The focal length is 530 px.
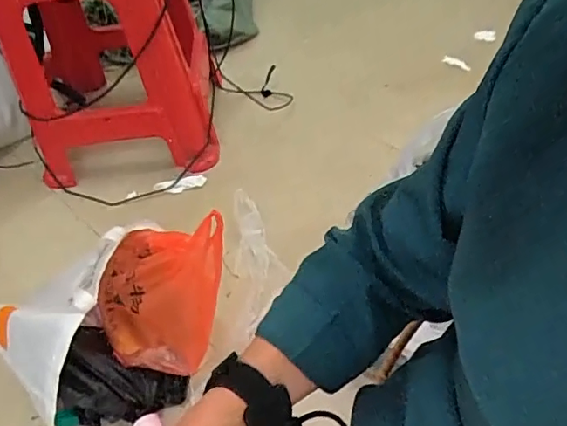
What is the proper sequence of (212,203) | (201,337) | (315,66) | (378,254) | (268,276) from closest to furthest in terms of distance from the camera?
(378,254) → (201,337) → (268,276) → (212,203) → (315,66)

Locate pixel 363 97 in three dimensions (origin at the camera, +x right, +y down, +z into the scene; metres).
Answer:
(0.197, -0.286, 1.316)

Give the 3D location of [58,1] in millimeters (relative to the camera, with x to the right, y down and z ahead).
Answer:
(-435, -408, 1027)

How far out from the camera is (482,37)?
1419mm

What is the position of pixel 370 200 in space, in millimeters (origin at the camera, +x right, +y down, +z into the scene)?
(64, -9, 393)

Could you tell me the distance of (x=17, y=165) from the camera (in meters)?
1.282

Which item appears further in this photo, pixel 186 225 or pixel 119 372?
pixel 186 225

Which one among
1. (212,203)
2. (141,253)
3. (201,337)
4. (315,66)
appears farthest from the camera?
(315,66)

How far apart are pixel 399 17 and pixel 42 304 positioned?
1.040 m

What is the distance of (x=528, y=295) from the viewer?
0.834 ft

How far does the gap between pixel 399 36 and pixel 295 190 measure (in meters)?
0.472

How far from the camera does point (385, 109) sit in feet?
4.386

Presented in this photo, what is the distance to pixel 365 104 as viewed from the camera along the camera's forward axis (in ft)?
4.343

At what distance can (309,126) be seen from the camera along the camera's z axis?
1287mm

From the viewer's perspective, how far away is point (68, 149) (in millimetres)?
1168

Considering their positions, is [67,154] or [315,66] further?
[315,66]

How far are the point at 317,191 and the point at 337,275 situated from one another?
914 mm

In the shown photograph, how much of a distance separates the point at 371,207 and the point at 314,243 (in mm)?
916

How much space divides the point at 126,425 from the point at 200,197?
1.655 ft

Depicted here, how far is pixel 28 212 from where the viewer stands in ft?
3.908

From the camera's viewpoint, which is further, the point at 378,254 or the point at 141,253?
the point at 141,253

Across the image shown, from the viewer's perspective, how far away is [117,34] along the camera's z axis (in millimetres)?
1190

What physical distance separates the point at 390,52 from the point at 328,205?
0.409m
